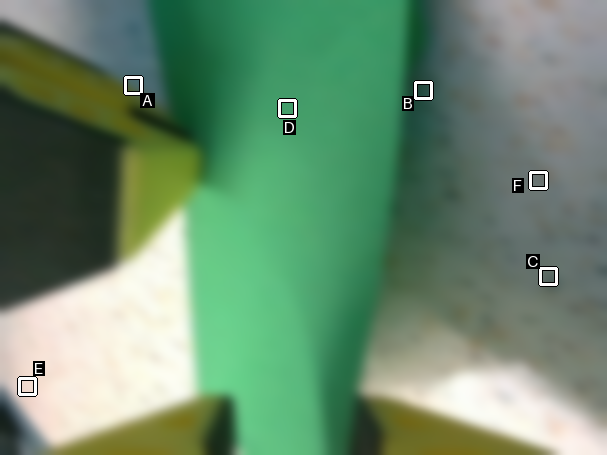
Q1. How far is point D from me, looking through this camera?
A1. I'd say 128 millimetres.

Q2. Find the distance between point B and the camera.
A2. Around 107 millimetres.

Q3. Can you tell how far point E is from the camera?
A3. The depth is 323 millimetres.

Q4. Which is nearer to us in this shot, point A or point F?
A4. Pretty sure it's point F.

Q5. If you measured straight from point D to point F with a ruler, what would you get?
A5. Best guess: 63 millimetres.

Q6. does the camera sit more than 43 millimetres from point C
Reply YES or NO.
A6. YES

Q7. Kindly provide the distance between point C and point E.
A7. Approximately 339 millimetres.

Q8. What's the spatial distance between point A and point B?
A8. It comes to 115 millimetres.

